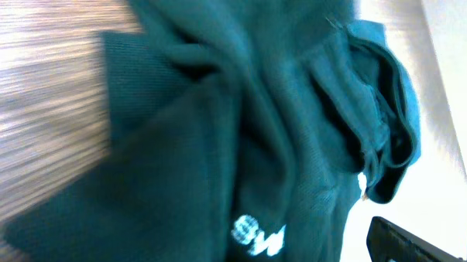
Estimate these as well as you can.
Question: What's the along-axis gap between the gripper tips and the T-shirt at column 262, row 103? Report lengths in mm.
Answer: 70

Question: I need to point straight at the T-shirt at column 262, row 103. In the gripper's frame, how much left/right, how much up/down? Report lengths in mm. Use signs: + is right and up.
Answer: 9, 27

